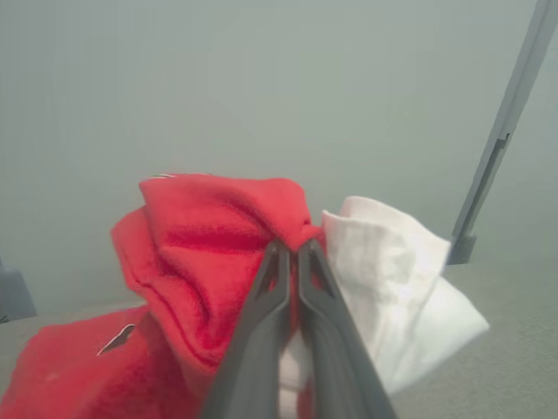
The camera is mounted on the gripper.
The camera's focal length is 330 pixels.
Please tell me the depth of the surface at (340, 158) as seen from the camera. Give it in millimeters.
It's about 652 mm away.
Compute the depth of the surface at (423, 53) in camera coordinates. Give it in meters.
Maybe 0.596 m.
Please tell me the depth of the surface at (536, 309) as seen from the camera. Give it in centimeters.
The depth is 39.6 cm.
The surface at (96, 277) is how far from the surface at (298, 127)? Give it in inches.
About 18.5 in apart.
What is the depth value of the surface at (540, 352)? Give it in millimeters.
328 mm.
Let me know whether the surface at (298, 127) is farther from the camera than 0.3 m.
Yes
